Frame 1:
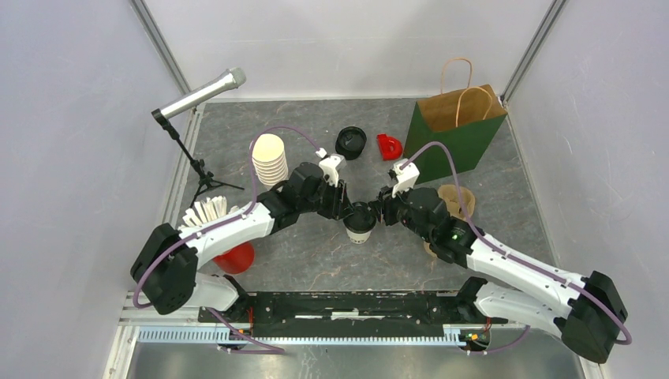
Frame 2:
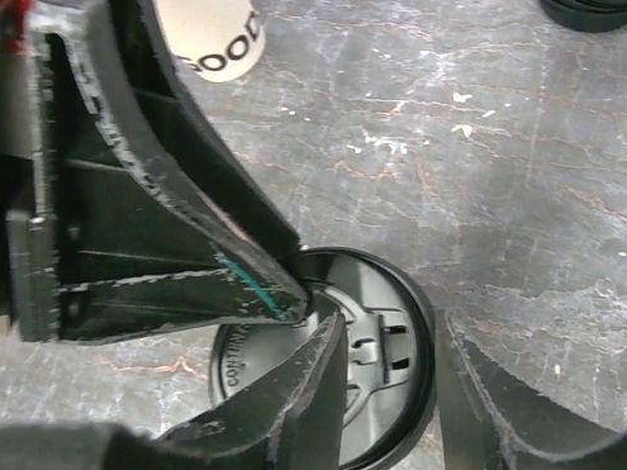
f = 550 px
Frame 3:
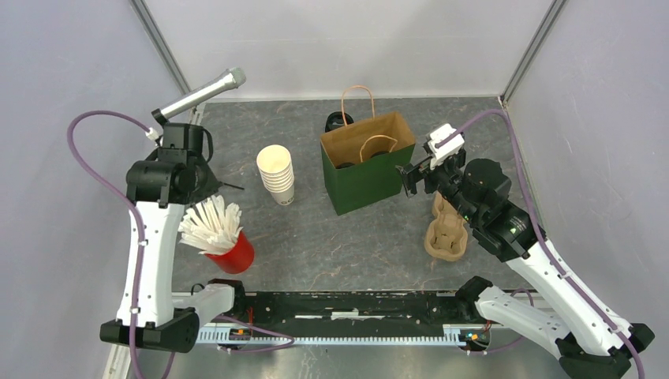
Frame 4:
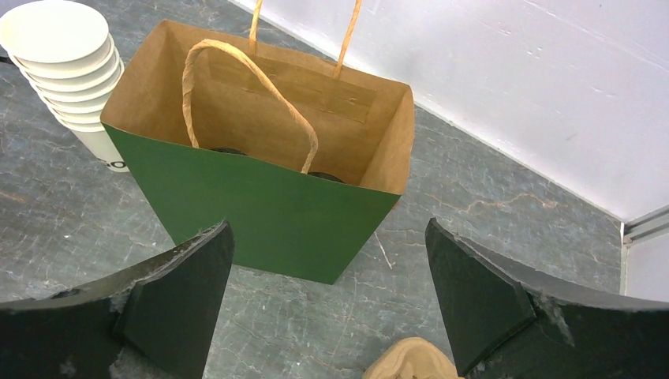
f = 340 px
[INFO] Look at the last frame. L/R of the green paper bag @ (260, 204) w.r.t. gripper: left
